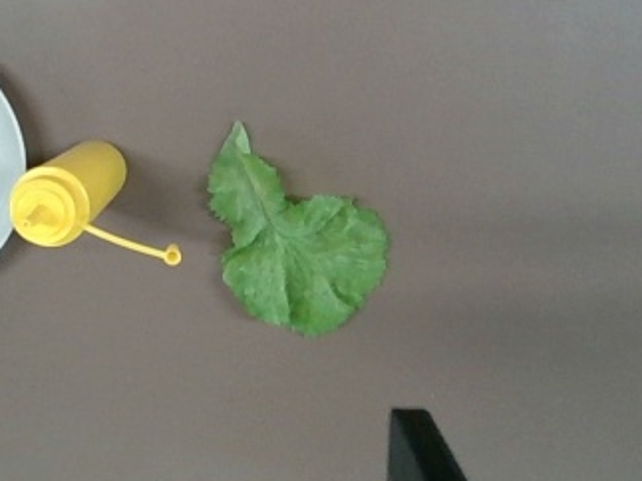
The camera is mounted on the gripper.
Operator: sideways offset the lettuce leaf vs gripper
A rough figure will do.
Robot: Right 0.08 m.
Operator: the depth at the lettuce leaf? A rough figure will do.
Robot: 0.57 m.
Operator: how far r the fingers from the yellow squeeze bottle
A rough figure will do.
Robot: 0.29 m.
